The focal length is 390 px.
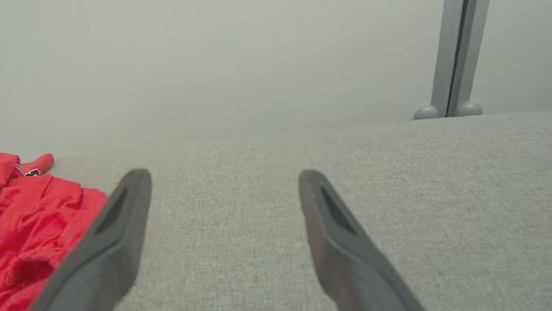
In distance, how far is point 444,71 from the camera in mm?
664

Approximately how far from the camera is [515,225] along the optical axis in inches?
9.84

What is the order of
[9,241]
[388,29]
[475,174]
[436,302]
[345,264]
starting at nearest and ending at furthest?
[345,264], [436,302], [9,241], [475,174], [388,29]

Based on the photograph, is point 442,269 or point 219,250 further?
point 219,250

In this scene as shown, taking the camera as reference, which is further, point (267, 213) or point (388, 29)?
point (388, 29)

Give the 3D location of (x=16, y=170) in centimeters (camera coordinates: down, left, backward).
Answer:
(1.4, 23.7, -32.9)

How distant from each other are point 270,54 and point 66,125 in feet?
1.340

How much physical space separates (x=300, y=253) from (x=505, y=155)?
0.197 meters

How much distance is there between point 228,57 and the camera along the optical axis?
63.8 centimetres

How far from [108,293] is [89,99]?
687 mm

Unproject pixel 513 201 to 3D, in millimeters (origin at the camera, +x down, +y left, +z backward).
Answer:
(31, -158, -270)

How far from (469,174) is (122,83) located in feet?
1.851

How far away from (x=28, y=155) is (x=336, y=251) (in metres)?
0.828

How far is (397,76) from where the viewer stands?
2.169 ft

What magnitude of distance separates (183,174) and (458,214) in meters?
0.221

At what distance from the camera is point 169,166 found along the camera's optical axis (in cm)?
36.4

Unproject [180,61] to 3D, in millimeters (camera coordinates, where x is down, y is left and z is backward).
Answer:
(-159, 160, -639)

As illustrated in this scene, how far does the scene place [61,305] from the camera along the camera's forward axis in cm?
6.2

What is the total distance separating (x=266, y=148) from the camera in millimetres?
374

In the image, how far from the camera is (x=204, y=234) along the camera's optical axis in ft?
0.874

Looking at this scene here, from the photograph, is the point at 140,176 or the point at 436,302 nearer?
the point at 140,176

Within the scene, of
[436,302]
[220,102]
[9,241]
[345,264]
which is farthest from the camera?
[220,102]

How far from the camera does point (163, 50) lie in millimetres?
628
